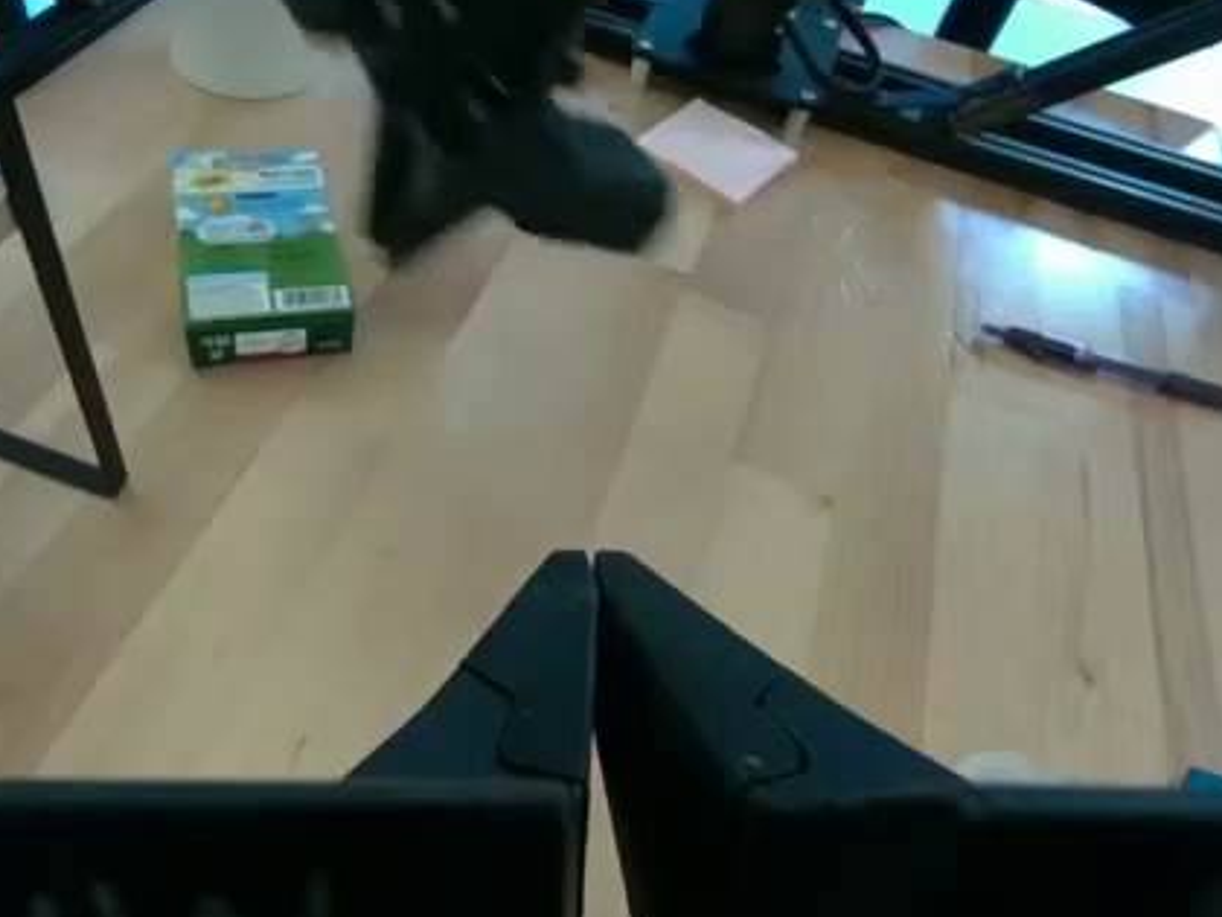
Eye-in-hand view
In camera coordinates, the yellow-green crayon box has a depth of 411 mm.
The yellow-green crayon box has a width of 70 mm.
